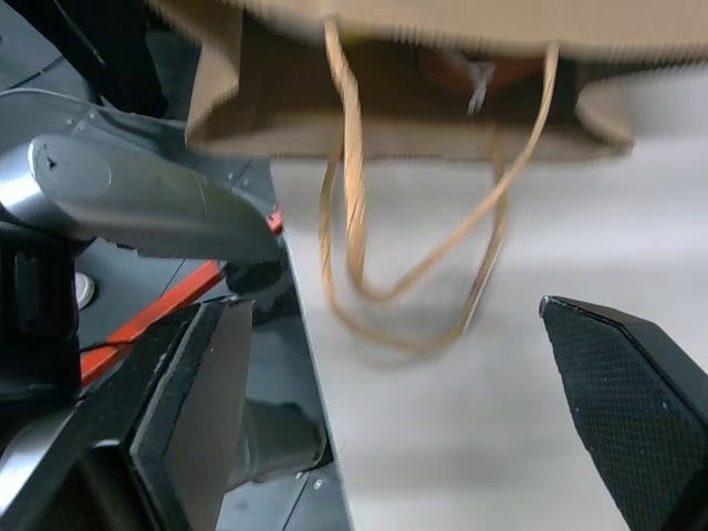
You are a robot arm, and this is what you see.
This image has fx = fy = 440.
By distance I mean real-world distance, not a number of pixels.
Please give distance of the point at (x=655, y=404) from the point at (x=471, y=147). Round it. 15 centimeters
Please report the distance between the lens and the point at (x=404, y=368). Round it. 16 centimeters
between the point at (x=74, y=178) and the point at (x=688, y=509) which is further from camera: the point at (x=74, y=178)
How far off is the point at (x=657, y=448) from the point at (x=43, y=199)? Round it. 37 centimeters
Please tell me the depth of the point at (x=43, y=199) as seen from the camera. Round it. 31 centimeters
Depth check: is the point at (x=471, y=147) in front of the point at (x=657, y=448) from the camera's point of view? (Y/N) N
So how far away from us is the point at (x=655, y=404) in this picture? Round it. 7 centimeters
